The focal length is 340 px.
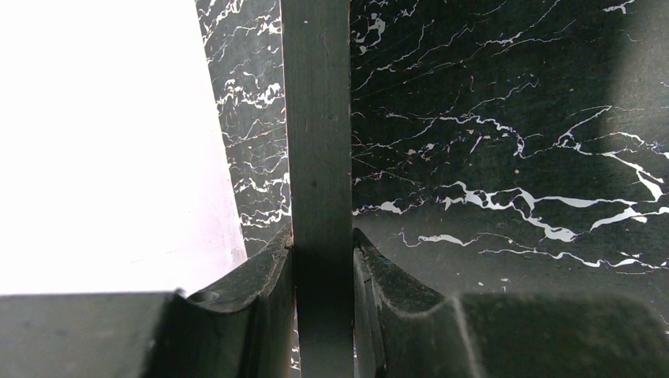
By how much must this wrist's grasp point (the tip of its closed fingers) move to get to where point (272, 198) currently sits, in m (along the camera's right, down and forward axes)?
(-0.087, -0.007, 0.399)

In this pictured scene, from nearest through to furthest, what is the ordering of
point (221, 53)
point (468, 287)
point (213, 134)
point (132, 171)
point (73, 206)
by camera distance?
1. point (468, 287)
2. point (73, 206)
3. point (132, 171)
4. point (221, 53)
5. point (213, 134)

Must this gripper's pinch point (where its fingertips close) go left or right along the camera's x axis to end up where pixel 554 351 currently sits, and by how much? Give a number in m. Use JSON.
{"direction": "right", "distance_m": 0.023}

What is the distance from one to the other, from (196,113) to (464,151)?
484mm

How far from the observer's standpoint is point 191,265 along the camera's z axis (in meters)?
0.584

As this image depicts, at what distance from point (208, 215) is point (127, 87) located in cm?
24.7

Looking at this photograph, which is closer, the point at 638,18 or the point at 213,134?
the point at 638,18

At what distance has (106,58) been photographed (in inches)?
20.69

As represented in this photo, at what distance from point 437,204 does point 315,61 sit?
0.263m

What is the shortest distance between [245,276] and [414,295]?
43 millimetres

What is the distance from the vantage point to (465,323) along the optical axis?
0.032 m

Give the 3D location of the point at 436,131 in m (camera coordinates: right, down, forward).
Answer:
(0.103, -0.057, 0.323)

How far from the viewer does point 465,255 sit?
1.068 ft

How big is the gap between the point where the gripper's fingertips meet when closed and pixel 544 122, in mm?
212

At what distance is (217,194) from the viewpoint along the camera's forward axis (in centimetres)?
62.6

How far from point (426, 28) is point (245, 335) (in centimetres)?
32.8

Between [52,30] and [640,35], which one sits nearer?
[640,35]

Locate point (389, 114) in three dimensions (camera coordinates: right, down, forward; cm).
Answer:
(6.4, -8.2, 35.8)

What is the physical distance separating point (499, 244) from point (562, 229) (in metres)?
0.051

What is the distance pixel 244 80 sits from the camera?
0.544 m

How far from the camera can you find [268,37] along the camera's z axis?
48.1cm

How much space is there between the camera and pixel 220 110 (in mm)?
619

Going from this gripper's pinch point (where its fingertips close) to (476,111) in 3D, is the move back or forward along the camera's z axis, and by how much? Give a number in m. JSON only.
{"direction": "forward", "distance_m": 0.144}

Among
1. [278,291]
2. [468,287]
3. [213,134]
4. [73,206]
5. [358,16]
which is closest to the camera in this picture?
[278,291]

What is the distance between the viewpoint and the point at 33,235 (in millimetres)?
449

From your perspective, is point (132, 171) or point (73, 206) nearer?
point (73, 206)

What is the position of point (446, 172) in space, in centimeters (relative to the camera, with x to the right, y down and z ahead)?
(11.3, -1.8, 32.4)
